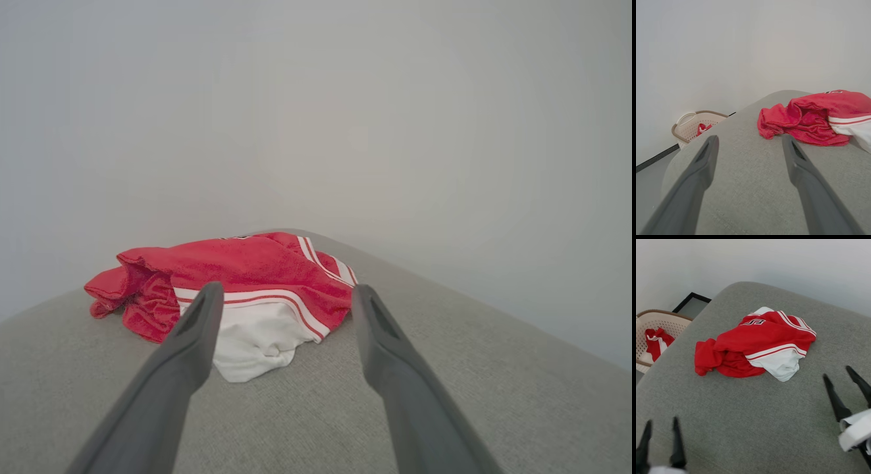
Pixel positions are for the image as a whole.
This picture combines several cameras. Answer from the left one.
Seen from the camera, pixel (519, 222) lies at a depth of 456 millimeters.
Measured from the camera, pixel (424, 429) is 66 millimeters away.
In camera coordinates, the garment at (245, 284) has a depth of 314 millimeters.
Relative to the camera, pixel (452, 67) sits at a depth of 448 millimeters.
